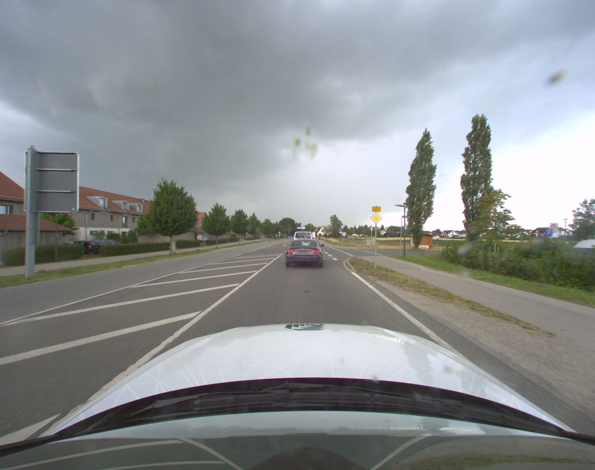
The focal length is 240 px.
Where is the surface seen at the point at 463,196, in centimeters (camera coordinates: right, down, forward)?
(2131, -481, 3004)

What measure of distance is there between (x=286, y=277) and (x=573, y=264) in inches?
446

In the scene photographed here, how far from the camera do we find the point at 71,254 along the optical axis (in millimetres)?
20019

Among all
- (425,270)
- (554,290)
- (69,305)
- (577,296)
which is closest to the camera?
(69,305)

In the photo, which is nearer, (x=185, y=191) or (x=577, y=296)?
(x=577, y=296)

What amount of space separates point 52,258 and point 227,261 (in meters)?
15.0

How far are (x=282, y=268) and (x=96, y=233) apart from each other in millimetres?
40908

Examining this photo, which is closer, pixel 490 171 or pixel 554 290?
pixel 554 290

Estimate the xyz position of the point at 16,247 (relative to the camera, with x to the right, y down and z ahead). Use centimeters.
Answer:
(-2045, 91, 1757)

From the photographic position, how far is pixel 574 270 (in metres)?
8.99

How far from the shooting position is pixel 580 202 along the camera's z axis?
29.2 metres

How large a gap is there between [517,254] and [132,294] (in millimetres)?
19190

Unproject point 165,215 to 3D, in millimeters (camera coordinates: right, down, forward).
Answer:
(-12347, -1768, 22370)

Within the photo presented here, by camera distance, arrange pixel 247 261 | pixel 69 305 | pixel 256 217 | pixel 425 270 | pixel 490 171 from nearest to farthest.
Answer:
1. pixel 69 305
2. pixel 425 270
3. pixel 247 261
4. pixel 490 171
5. pixel 256 217

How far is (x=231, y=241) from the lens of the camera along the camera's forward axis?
60.7 meters

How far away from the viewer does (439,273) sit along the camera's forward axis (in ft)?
36.2

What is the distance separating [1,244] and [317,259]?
880 inches

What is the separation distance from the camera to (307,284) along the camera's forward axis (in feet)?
24.4

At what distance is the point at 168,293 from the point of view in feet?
21.3

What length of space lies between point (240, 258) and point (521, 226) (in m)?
18.0

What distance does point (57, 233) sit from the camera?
2048 cm

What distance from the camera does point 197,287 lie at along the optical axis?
7108mm

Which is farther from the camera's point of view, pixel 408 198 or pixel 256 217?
pixel 256 217
